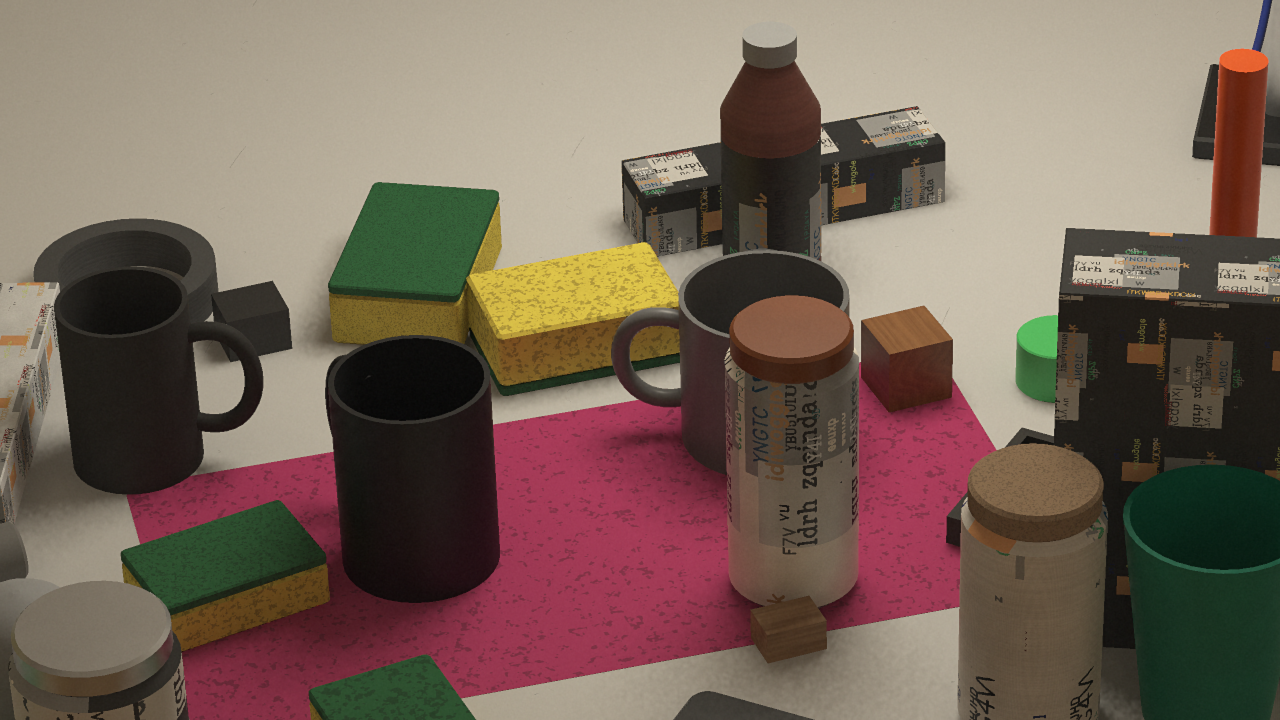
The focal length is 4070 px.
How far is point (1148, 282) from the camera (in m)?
1.913
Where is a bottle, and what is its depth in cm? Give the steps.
Location: (771, 149)
Edges: (770, 22), (770, 248)
Apparent size = 248 - 22 = 226 px
Physical size ≈ 12.9 cm
Depth = focal length × physical size / apparent size = 4070 × 12.9 / 226 = 232.3 cm
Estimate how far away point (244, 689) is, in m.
2.006
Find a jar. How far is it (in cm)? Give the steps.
Location: (792, 451)
Edges: (791, 296), (791, 599)
Apparent size = 599 - 296 = 303 px
Physical size ≈ 15.4 cm
Depth = focal length × physical size / apparent size = 4070 × 15.4 / 303 = 206.9 cm
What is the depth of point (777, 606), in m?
2.022
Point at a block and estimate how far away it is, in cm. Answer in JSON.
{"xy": [255, 317], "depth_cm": 224.6}
